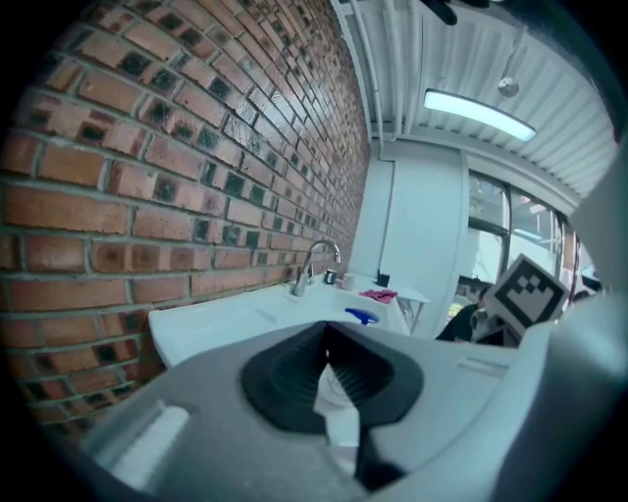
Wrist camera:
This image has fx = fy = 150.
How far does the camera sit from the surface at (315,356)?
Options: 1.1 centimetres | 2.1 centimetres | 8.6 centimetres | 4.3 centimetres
8.6 centimetres
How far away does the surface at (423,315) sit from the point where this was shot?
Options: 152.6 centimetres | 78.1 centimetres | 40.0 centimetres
152.6 centimetres
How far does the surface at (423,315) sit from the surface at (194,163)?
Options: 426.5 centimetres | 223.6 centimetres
223.6 centimetres
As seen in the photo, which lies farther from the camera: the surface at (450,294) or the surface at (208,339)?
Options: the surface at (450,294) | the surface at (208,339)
the surface at (450,294)
